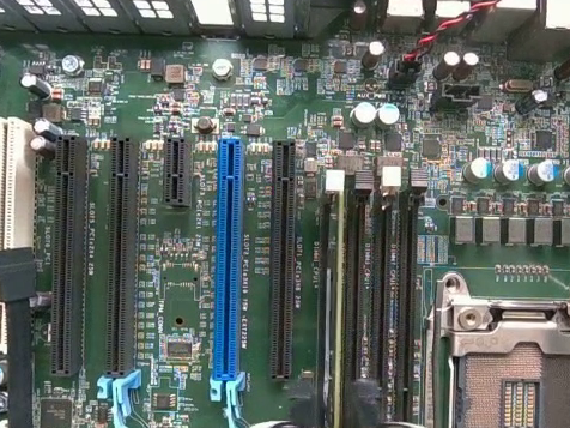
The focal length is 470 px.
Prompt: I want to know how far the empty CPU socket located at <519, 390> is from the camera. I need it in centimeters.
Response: The camera is 17.9 cm from the empty CPU socket located at <519, 390>.

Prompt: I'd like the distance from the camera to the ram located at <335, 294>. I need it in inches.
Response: The camera is 7.1 in from the ram located at <335, 294>.

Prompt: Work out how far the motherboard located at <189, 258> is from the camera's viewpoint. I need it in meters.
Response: That's 0.187 m.

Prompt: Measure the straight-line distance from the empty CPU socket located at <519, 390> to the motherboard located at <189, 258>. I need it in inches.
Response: 5.5 in

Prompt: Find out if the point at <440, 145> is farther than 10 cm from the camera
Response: Yes

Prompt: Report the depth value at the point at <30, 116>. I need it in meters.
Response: It's 0.189 m away.

